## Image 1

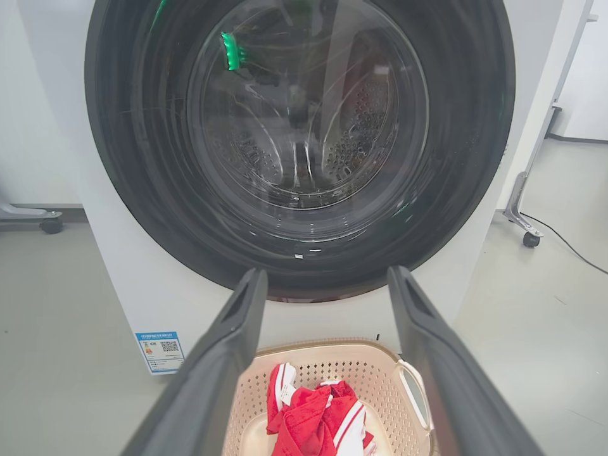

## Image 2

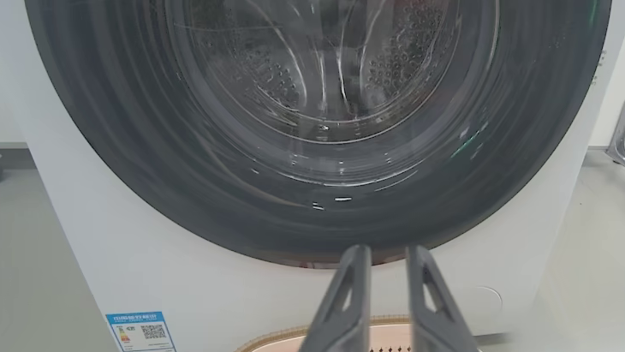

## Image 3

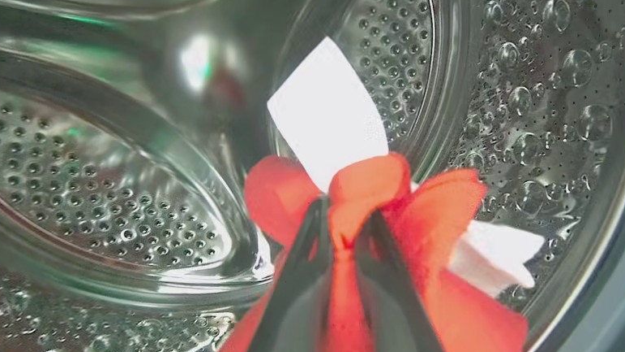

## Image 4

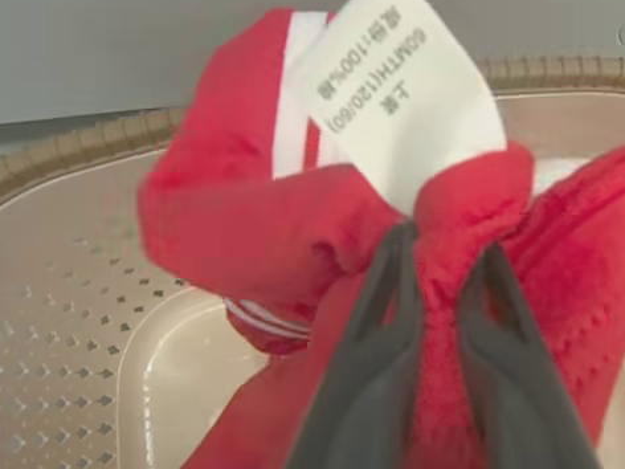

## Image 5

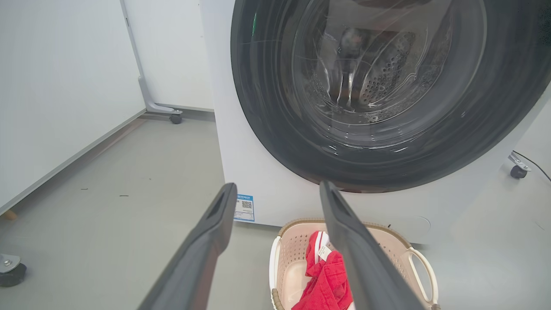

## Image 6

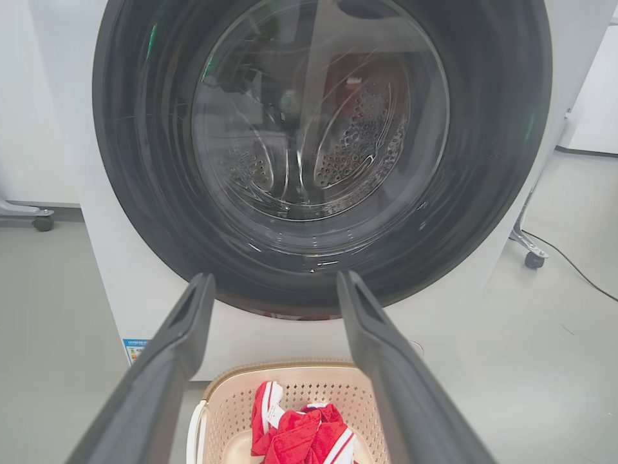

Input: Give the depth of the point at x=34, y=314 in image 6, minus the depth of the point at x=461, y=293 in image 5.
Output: 150 millimeters.
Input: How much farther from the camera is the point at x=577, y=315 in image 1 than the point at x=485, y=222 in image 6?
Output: 351 millimeters.
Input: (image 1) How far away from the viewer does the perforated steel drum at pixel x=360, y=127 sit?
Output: 410 millimeters.
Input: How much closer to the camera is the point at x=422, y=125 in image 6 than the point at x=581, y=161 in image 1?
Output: 1744 millimeters.
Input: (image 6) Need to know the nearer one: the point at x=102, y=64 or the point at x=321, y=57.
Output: The point at x=102, y=64.
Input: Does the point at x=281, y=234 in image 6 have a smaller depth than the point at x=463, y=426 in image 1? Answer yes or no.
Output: No.
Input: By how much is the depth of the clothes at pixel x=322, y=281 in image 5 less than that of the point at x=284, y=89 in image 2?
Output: 93 millimeters.
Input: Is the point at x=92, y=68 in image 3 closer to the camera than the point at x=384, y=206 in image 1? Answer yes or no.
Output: Yes.
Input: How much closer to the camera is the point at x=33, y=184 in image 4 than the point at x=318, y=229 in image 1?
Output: 235 millimeters.
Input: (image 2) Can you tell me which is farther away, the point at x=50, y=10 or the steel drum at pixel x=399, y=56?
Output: The steel drum at pixel x=399, y=56.
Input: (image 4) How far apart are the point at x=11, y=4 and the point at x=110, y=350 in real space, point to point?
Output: 129 millimeters.
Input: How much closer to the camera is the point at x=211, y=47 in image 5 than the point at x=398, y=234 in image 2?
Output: 76 millimeters.
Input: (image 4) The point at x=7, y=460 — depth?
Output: 241 millimeters.
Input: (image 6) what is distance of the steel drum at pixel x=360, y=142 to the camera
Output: 406 millimeters.
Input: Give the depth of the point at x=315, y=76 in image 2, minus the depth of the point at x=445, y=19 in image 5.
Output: 132 millimeters.
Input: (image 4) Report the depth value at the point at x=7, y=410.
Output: 244 millimeters.
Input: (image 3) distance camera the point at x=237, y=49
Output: 341 millimeters.
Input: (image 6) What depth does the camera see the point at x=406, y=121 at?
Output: 388 millimeters.
